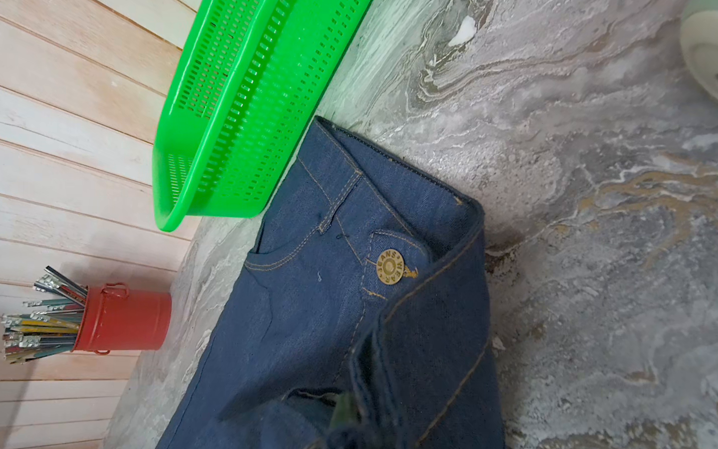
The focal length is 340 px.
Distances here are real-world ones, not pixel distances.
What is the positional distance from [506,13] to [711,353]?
0.195 m

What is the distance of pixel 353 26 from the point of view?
323 millimetres

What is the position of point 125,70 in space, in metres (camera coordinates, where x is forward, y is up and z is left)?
(0.448, 0.194, 0.312)

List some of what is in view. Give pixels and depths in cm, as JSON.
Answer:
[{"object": "brass button", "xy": [391, 266], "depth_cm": 23.0}]

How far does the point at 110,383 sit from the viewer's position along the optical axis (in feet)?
2.301

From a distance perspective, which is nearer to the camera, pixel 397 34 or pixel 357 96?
pixel 397 34

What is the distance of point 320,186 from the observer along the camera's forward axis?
0.308 m

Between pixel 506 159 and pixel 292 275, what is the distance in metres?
0.209

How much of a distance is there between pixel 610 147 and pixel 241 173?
0.300 meters

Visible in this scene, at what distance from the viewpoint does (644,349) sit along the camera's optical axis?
131mm

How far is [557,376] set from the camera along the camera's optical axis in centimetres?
15.0

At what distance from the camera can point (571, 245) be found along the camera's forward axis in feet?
0.515

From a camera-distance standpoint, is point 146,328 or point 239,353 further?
point 146,328

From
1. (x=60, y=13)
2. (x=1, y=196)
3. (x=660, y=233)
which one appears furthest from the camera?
(x=1, y=196)

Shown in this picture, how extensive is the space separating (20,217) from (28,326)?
0.148 meters

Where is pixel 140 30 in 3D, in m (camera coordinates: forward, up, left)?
(0.433, 0.237, 0.284)

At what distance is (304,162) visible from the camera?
1.095ft

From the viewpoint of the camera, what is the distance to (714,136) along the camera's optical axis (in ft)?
0.424
